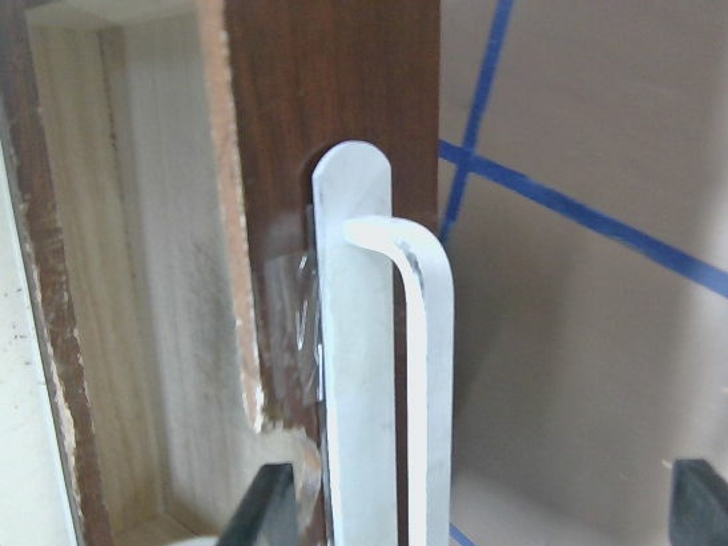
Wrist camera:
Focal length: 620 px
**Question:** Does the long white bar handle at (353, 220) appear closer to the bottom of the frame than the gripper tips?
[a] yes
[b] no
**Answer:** b

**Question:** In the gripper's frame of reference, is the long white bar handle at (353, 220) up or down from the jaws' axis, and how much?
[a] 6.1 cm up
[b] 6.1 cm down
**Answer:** a

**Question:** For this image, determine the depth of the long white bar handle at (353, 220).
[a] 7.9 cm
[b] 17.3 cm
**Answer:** b

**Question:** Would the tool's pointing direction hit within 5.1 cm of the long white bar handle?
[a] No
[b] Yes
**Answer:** a

